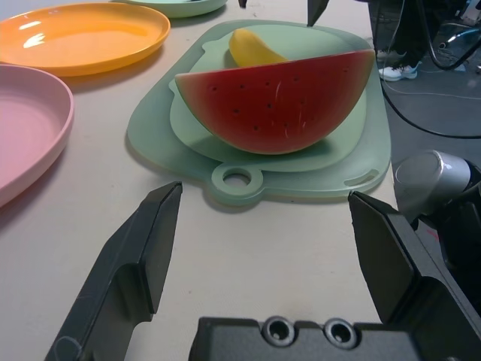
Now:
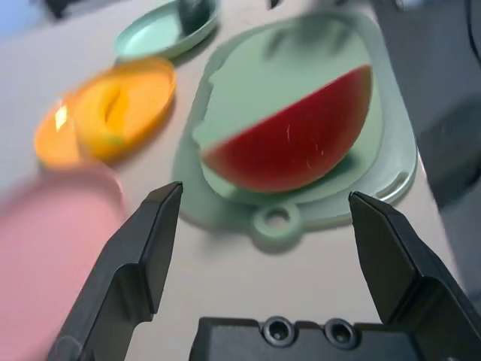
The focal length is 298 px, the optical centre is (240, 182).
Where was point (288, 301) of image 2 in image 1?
[226, 261]
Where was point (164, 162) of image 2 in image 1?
[130, 100]
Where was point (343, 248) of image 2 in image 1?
[299, 224]
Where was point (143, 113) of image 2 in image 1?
[123, 52]
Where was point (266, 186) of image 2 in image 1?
[237, 140]
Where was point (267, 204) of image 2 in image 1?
[231, 163]
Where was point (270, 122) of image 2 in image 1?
[263, 71]
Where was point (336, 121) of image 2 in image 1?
[327, 96]
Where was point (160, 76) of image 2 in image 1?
[153, 25]
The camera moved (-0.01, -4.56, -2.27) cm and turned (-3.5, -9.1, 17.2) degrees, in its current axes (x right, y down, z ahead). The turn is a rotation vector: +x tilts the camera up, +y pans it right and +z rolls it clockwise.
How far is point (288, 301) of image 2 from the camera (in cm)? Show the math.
In image 1: (226, 261)
Lens distortion: small
Corrected for the turn = (226, 261) rotated by (3.5, 9.1, -17.2) degrees = (294, 236)
Disparity in y = 236 - 301 = -65 px
Pixels from centre = 236 - 182 = 54 px
Depth = (focal length * move down - pixels from centre * move ahead) / disparity = (298 * (-4.56) - 54 * (-2.27)) / (-65) = (-1358.88 - (-122.58)) / (-65) = -1236.3 / (-65) = 19.0 cm
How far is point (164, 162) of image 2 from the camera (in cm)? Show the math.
In image 1: (130, 100)
Lens distortion: small
Corrected for the turn = (130, 100) rotated by (3.5, 9.1, -17.2) degrees = (158, 113)
Disparity in y = 113 - 162 = -49 px
Pixels from centre = 113 - 182 = -69 px
Depth = (focal length * move down - pixels from centre * move ahead) / disparity = (298 * (-4.56) - (-69) * (-2.27)) / (-49) = (-1358.88 - 156.63) / (-49) = -1515.51 / (-49) = 30.9 cm
